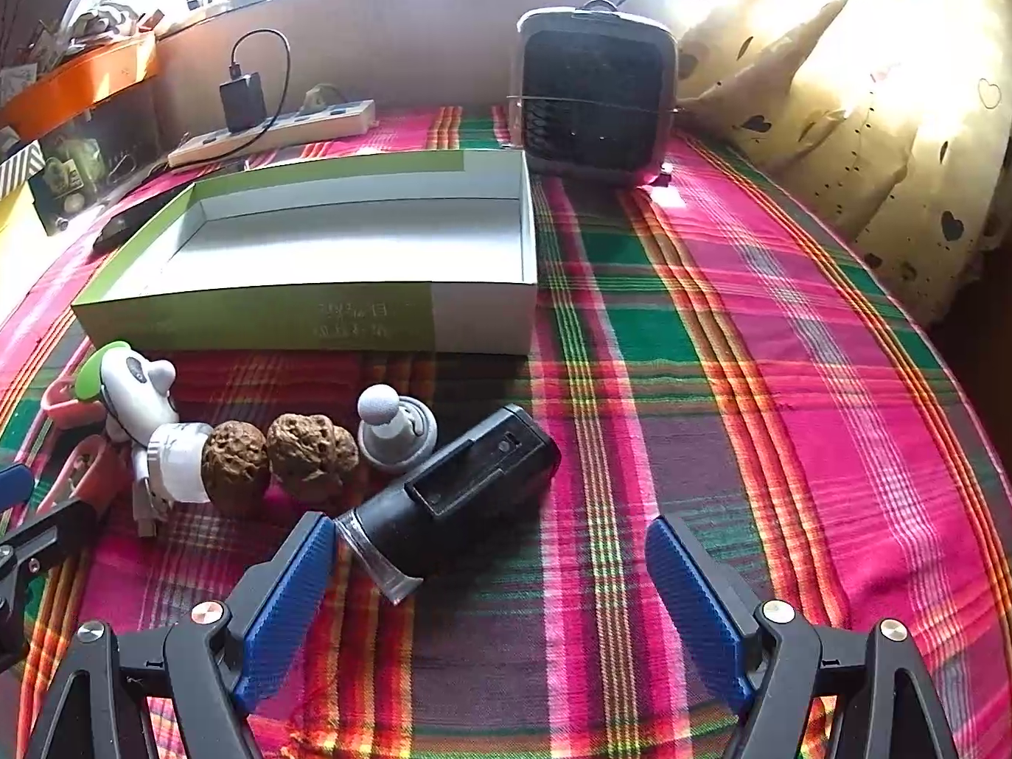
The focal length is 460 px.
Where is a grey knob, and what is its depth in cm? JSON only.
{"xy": [396, 424], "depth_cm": 13.4}
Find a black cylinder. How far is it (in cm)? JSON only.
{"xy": [462, 487], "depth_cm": 12.3}
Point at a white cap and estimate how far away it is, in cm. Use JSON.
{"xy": [178, 461], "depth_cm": 12.1}
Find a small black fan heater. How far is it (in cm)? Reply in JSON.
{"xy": [595, 96], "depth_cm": 25.0}
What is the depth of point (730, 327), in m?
0.198
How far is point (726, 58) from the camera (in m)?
0.371
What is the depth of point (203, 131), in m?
0.512
